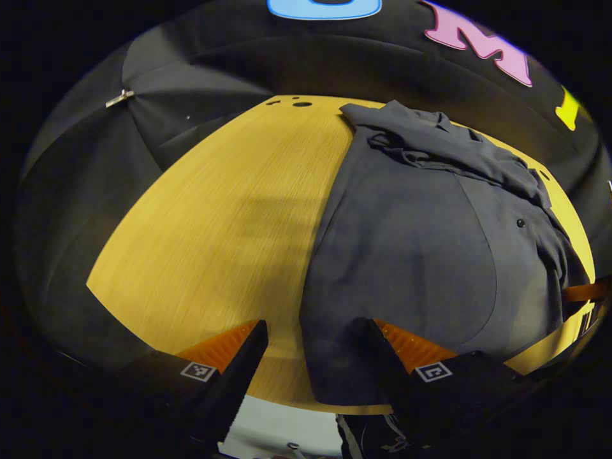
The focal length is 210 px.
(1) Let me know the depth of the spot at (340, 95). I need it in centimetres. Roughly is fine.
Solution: 51cm.
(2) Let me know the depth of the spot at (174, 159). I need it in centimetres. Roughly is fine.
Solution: 56cm.
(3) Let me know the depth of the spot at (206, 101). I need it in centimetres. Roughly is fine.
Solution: 49cm.
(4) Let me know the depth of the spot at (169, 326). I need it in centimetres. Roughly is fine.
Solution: 13cm.
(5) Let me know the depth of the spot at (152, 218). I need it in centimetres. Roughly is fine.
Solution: 22cm.
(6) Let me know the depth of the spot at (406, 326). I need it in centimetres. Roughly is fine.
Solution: 13cm.
